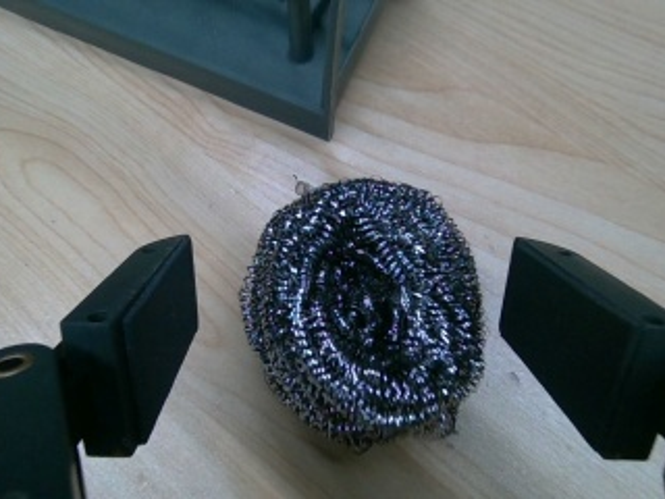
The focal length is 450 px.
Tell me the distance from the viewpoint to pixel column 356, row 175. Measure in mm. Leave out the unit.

162

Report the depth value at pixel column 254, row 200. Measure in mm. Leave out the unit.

157

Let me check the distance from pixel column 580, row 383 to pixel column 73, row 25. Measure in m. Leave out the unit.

0.214

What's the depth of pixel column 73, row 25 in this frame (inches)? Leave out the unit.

7.1

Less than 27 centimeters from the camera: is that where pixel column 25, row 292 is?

yes

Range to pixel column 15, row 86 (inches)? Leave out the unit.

7.0

